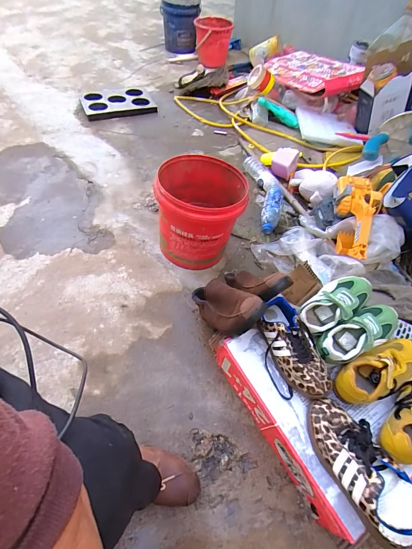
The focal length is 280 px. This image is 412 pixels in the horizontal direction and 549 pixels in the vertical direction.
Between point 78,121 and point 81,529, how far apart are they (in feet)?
5.288

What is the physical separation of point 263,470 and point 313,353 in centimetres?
28.7

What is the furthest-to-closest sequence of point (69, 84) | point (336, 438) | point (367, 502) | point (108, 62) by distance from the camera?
point (108, 62)
point (69, 84)
point (336, 438)
point (367, 502)

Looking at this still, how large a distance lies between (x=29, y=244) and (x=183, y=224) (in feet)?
1.792

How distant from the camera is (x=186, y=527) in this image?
555mm

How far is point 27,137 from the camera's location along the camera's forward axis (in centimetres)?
125.9

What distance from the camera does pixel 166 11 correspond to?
1.861 metres

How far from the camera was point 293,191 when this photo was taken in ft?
3.868

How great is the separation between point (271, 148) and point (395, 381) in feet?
3.939

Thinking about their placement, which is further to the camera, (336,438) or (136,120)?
(136,120)

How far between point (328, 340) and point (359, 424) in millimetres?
158

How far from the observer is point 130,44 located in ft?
6.673

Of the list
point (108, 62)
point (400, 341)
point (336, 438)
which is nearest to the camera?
point (336, 438)

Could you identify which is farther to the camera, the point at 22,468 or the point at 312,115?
the point at 312,115

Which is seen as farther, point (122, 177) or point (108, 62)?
point (108, 62)

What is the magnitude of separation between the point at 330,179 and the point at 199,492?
1.047 m

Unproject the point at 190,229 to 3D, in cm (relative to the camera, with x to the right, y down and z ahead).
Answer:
(-4.3, -12.2, 76.5)

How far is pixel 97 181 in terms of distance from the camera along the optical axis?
1.125m

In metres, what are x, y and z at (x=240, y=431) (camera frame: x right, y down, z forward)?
(0.081, 0.367, 0.655)

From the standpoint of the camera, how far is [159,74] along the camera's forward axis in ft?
5.791

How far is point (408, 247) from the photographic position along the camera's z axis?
95.2 cm

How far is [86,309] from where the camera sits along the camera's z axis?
808 millimetres

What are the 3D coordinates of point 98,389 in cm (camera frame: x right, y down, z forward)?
(-26.4, 28.4, 69.0)
